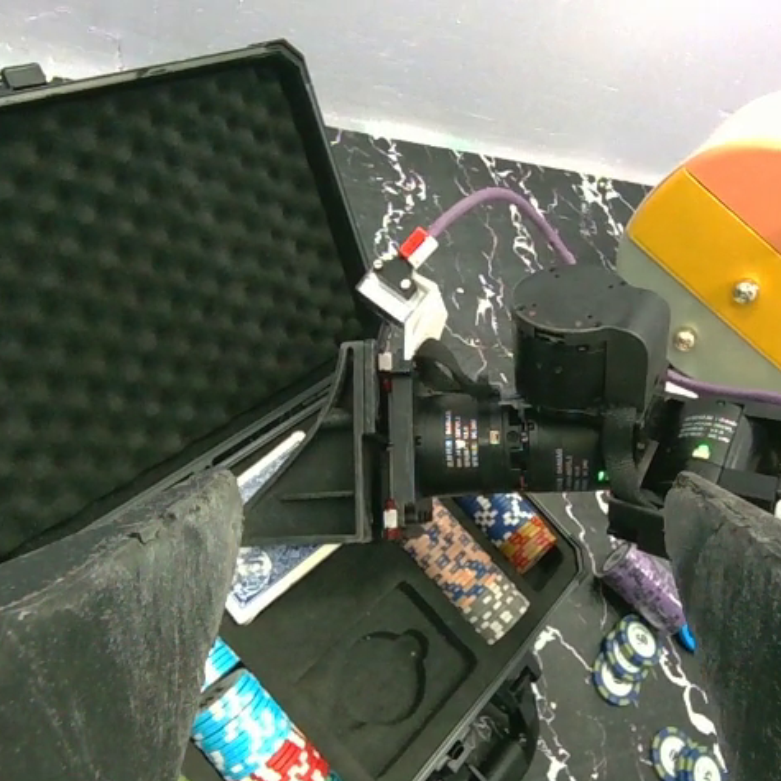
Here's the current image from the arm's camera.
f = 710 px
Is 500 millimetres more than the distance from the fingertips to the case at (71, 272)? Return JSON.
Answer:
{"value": true}
